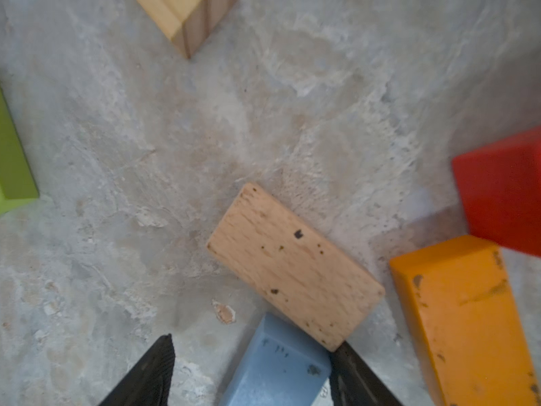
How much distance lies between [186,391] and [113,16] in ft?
0.524

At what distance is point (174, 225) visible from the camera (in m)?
0.097

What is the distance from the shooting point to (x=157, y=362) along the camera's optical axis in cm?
6.9

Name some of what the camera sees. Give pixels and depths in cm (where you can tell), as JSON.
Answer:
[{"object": "red block", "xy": [526, 197]}, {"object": "light blue block", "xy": [277, 368], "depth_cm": 8.5}, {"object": "plain tan plank", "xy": [291, 263], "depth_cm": 8.1}, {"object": "orange block", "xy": [463, 316], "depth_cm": 8.0}]

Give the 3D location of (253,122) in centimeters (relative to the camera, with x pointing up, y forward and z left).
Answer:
(2.9, 9.3, 0.8)

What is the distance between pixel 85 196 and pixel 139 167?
3.1 centimetres

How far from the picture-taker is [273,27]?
9.0 centimetres

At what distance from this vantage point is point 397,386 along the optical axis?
0.097m

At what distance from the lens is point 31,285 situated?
10.4 centimetres

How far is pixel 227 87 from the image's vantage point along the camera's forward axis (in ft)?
0.303

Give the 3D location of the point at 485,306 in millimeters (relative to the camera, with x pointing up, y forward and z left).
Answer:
(-32, 79, -69)

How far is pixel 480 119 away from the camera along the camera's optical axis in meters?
0.089

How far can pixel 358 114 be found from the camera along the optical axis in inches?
3.56

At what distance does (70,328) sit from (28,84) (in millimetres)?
111

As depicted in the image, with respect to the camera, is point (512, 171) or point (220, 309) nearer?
point (512, 171)

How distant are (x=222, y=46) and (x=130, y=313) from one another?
4.63 inches

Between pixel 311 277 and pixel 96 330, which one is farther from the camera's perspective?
pixel 96 330
